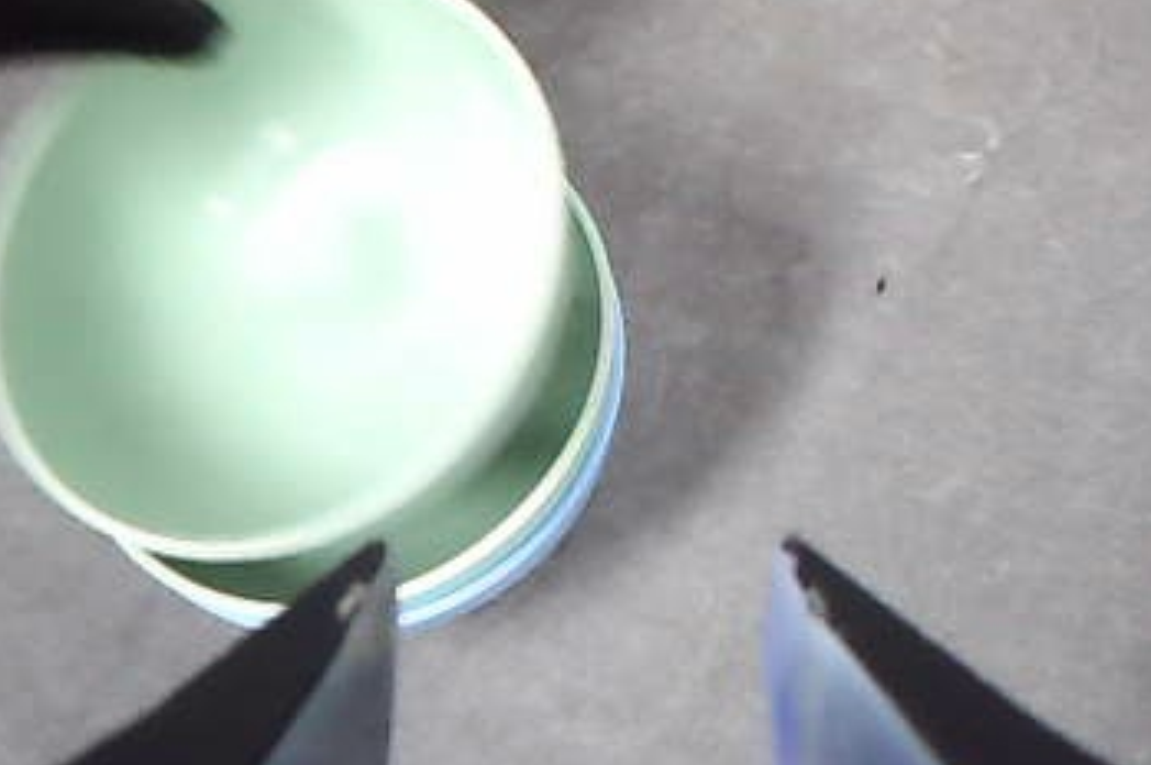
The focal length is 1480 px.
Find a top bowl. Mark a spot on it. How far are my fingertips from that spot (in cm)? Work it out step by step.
Where the fingertips would meet: at (585, 578), depth ~ 13.4 cm
Top bowl: at (265, 278), depth ~ 35.3 cm
Forward = object depth - fingertip depth = 35.3 - 13.4 = 21.9 cm
Right of the fingertips ~ -7.6 cm
Down from the fingertips ~ -2.9 cm
Straight-line distance = sqrt(forward**2 + right**2 + down**2) = sqrt(21.9**2 + (-7.6)**2 + (-2.9)**2) = 23.4 cm
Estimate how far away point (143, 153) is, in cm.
34.0
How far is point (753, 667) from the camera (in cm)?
37.6
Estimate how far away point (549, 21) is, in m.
0.475
